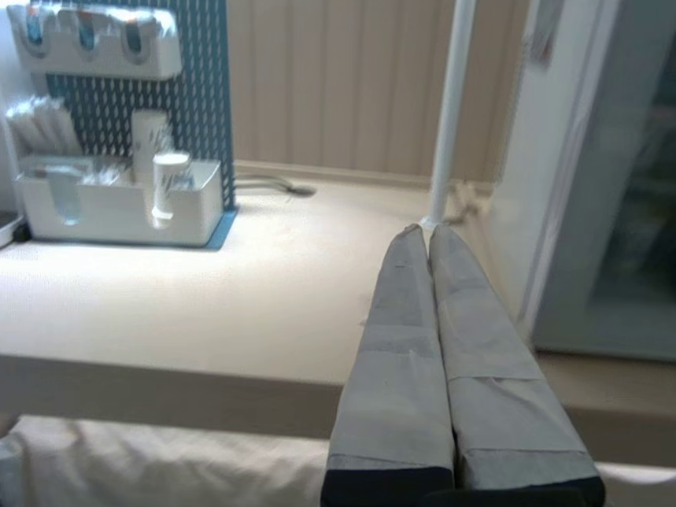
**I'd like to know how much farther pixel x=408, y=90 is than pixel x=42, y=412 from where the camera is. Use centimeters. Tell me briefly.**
45.9 cm more distance.

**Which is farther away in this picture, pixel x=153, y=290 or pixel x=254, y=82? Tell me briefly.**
Pixel x=254, y=82 sits farther back.

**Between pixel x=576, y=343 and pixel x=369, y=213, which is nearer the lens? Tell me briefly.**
Pixel x=576, y=343 is closer to the camera.

